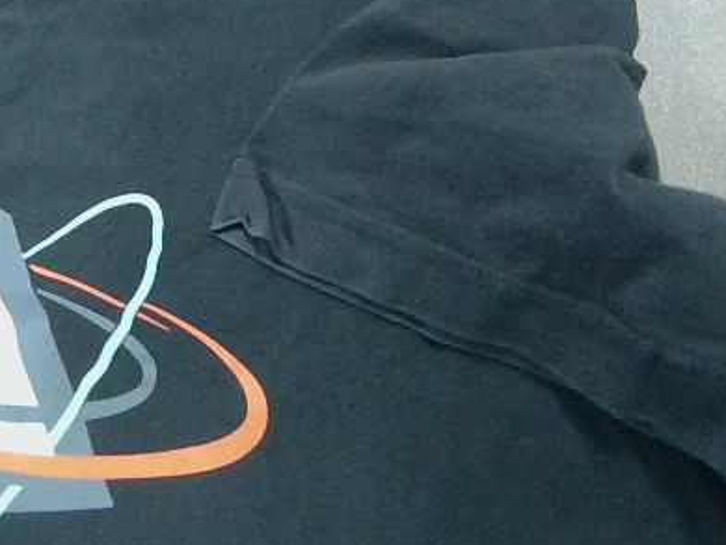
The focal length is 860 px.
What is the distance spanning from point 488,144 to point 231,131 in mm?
99

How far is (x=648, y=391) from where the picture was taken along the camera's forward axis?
8.69 inches

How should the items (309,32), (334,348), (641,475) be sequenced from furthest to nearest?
(309,32) > (334,348) > (641,475)

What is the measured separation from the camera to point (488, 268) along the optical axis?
242 mm

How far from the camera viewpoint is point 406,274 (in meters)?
0.258

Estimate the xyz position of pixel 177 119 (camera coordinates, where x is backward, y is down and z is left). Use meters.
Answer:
(-0.299, -0.054, 0.066)

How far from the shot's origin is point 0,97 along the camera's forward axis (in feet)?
1.041

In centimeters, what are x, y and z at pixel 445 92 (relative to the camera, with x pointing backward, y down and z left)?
(-24.4, -5.1, -2.3)

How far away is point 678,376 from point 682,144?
0.269 ft

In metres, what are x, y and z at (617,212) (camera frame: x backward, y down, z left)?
(-0.212, -0.015, -0.061)

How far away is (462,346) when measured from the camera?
0.840 feet

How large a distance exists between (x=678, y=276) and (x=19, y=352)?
0.687 feet

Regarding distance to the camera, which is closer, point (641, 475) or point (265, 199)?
point (641, 475)

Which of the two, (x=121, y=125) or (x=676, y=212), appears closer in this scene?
(x=676, y=212)

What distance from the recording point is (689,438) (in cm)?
21.7

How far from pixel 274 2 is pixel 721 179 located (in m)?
0.159

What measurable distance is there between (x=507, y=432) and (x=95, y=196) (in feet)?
0.527

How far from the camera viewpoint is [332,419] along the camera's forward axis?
10.27 inches

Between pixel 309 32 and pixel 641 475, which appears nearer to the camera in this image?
pixel 641 475

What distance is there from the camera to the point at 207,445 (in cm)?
26.7

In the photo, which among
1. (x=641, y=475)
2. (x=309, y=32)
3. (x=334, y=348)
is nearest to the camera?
(x=641, y=475)

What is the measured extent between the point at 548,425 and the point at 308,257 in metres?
0.087

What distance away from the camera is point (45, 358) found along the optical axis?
0.286 m
